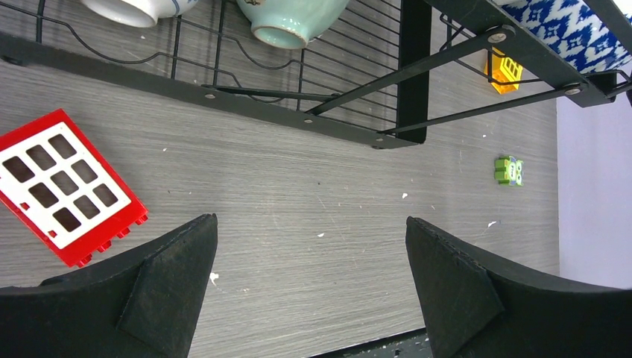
The distance between the lens and the pale green bowl at (293, 18) is two hundred seventy millimetres.
Relative to the camera, the red block at (63, 187) sits at a depth of two hundred twenty-five millimetres.
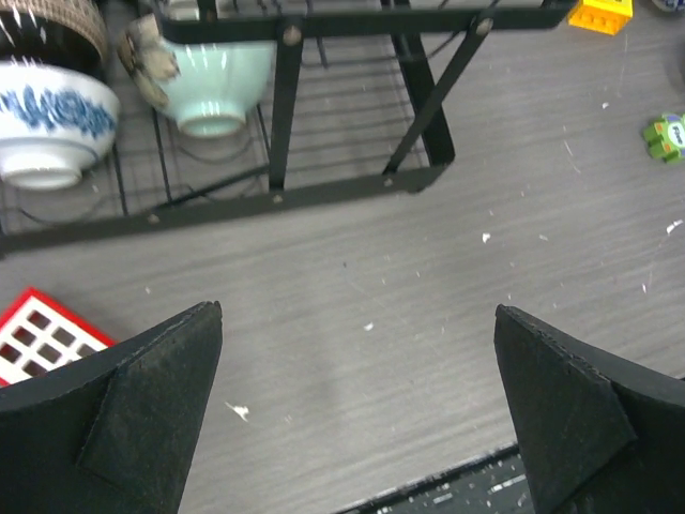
The distance between the lens and the blue-and-white patterned ceramic bowl at (18, 112) is three hundred three millimetres.
Relative to the camera, the point at (684, 80) sits at a depth of five hundred fifty-three millimetres.
